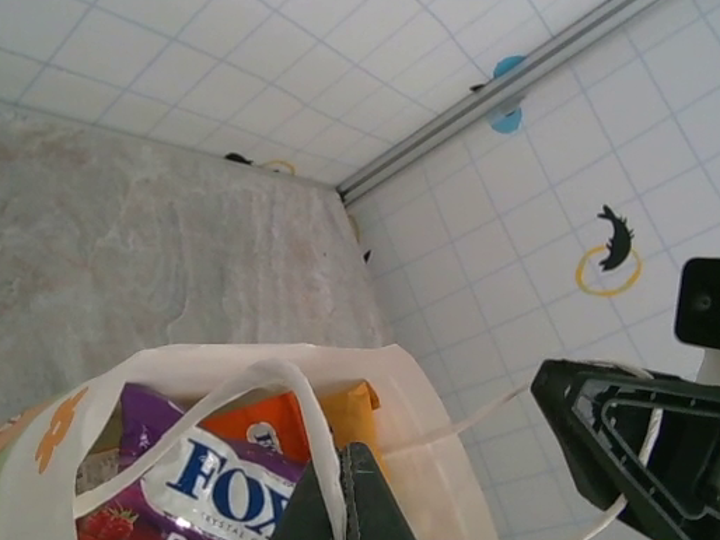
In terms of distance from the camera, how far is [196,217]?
0.590m

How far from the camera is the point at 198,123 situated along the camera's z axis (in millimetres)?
629

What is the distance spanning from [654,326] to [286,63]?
1.782 feet

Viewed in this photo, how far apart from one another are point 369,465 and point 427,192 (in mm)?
807

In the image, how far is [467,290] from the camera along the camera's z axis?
2.717ft

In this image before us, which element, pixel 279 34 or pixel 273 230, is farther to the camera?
pixel 273 230

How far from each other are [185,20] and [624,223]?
571 mm

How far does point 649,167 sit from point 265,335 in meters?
0.521

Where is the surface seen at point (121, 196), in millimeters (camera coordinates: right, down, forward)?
(-230, -71, 518)

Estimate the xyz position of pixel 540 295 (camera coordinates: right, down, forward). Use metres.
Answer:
(0.249, 0.036, 0.771)

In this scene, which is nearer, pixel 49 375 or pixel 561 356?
pixel 49 375

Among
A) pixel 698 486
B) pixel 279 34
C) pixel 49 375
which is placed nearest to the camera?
pixel 698 486

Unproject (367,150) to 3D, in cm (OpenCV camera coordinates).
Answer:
(1.1, -18.2, 84.6)

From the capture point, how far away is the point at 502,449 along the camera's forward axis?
0.787m

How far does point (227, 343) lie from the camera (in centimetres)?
54.9

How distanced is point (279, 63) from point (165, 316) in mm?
294

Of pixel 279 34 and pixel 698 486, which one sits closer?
pixel 698 486

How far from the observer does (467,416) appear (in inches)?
32.16

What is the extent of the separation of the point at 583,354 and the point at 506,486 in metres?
0.218

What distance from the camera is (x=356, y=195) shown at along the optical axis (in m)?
0.911

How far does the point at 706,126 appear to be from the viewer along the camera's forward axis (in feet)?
2.223

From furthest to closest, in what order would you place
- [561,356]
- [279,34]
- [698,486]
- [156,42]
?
[561,356]
[279,34]
[156,42]
[698,486]

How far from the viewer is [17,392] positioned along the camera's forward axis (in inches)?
14.32
